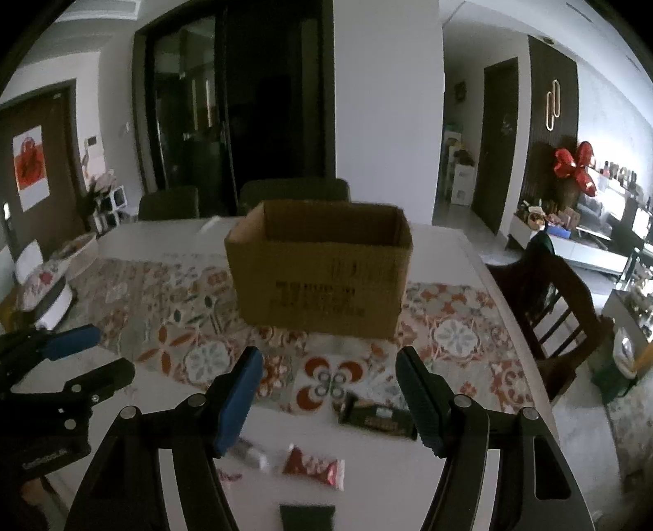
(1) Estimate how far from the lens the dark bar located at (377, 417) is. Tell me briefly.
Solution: Roughly 0.237m.
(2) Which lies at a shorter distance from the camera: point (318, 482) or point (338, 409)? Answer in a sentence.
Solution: Point (318, 482) is closer.
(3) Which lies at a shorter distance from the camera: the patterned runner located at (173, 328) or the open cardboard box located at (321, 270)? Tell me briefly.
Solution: The open cardboard box, it seems.
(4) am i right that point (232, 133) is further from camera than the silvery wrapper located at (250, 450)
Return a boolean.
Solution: true
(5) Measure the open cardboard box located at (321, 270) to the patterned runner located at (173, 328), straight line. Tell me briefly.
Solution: Roughly 0.284m.
